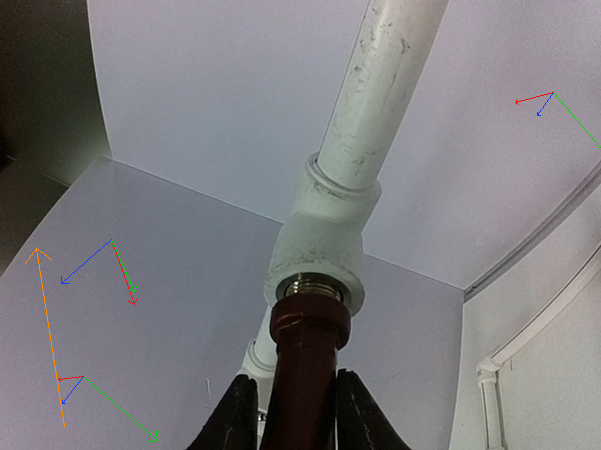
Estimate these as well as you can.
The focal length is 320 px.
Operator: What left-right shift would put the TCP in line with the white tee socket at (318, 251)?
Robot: 0.6cm right
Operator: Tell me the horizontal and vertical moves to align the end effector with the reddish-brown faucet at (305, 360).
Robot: 0.1cm right, then 1.3cm up
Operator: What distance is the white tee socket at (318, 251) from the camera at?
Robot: 10.8cm
